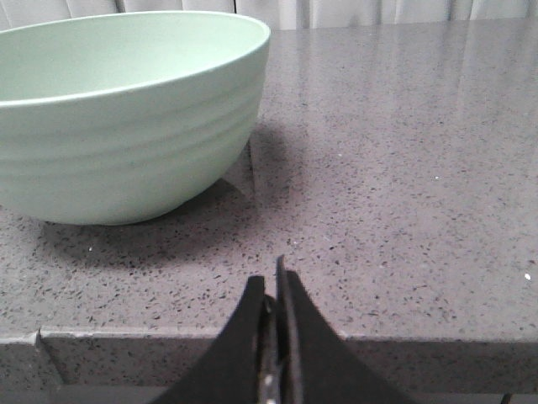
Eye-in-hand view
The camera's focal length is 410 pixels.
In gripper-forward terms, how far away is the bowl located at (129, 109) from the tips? About 6.9 cm
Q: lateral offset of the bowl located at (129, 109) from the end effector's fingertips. Left: 5.8 cm
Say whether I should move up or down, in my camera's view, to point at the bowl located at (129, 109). Up
